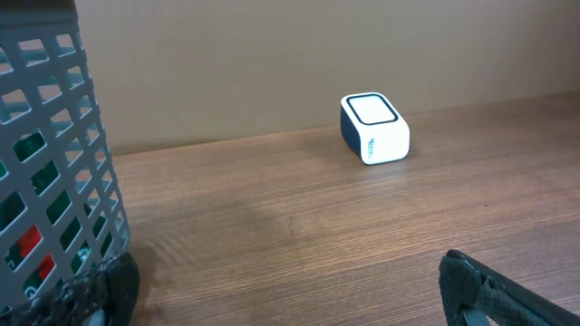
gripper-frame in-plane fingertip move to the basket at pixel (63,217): 15.7 cm to the left and 5.0 cm down.
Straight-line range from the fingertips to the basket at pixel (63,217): 18.9 cm.
